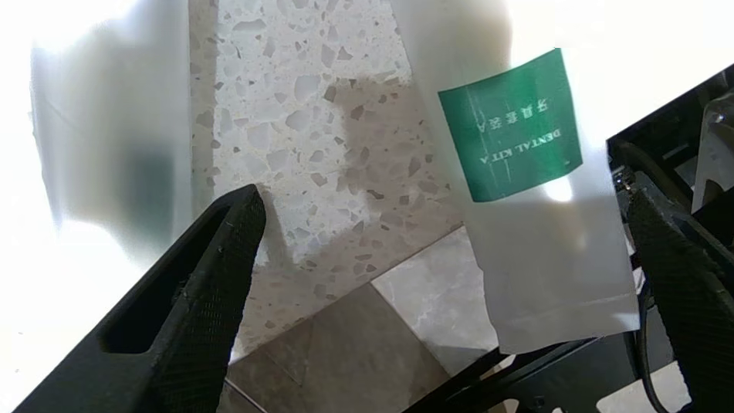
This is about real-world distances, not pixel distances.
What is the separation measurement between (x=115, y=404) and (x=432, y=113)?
8.1 centimetres

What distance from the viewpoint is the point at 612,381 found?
255mm

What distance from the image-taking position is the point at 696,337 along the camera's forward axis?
8.6 centimetres

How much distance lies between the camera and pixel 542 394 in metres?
0.26

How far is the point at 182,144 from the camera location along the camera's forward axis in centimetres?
11.8

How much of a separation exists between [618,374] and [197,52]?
0.25 metres

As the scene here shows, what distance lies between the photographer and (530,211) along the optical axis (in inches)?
4.63

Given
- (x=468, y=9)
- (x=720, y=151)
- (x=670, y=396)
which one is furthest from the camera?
(x=720, y=151)

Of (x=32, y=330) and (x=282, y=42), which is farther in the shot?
(x=32, y=330)

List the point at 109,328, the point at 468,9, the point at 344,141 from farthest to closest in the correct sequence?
the point at 344,141 > the point at 468,9 > the point at 109,328

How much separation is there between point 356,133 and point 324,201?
0.066ft

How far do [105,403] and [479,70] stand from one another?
0.09 metres

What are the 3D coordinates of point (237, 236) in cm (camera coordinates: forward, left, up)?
(10.7, 2.7, -0.6)

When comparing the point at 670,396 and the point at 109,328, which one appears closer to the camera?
the point at 109,328

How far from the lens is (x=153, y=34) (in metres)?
0.11

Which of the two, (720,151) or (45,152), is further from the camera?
(720,151)

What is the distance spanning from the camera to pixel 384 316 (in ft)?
3.87

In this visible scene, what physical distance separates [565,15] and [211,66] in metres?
0.08

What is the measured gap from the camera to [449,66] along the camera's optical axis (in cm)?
10.7

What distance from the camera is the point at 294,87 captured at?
0.12m

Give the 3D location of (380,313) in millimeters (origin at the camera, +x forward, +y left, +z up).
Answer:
(1166, -33, -250)

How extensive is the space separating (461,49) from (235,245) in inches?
2.43

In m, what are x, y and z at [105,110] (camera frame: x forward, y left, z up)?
(0.115, 0.056, 0.021)
